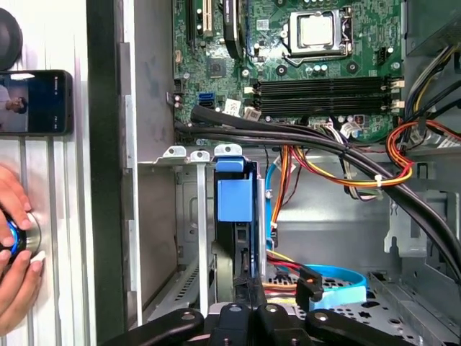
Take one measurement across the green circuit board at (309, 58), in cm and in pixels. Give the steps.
Actual span: about 24.5 cm
Endpoints: (174, 61), (401, 57)
Apparent span = sqrt((401 - 174)^2 + (61 - 57)^2) = 227 px
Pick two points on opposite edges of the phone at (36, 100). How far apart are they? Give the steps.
Actual span: about 7.9 cm
Endpoints: (36, 71), (36, 135)
Apparent span = 135 - 71 = 64 px
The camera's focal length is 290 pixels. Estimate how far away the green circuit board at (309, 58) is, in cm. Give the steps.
Distance = focal length * actual span / apparent span = 290 * 24.5 / 227 = 31.3 cm
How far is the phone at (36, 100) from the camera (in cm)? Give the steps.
Distance = focal length * actual span / apparent span = 290 * 7.9 / 64 = 35.8 cm
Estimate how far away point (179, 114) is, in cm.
32.5
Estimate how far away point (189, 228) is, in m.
0.34
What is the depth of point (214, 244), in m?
0.18
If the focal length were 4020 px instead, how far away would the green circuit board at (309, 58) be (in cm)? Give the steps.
Distance = focal length * actual span / apparent span = 4020 * 24.5 / 227 = 433.9 cm
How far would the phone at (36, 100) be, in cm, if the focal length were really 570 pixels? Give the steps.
Distance = focal length * actual span / apparent span = 570 * 7.9 / 64 = 70.4 cm
